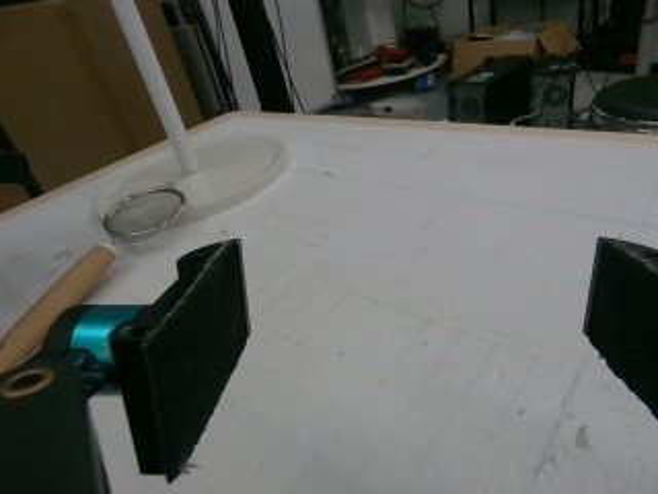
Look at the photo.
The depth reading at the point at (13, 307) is 0.364 m.
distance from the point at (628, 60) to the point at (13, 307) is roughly 3.036 m
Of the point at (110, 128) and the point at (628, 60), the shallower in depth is the point at (110, 128).
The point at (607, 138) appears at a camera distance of 0.373 m.
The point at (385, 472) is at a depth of 0.178 m.
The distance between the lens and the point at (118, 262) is 0.387 m.
